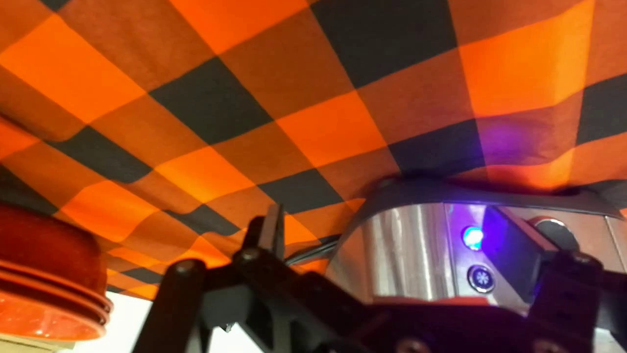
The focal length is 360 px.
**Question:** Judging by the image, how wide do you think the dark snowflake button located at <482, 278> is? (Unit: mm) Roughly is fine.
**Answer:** 10 millimetres or so.

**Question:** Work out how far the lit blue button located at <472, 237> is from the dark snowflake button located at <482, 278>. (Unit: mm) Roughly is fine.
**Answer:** Approximately 18 millimetres.

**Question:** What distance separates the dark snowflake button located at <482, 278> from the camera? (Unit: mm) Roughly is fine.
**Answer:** Approximately 151 millimetres.

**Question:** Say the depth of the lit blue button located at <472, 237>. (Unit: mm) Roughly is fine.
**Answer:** Roughly 158 millimetres.

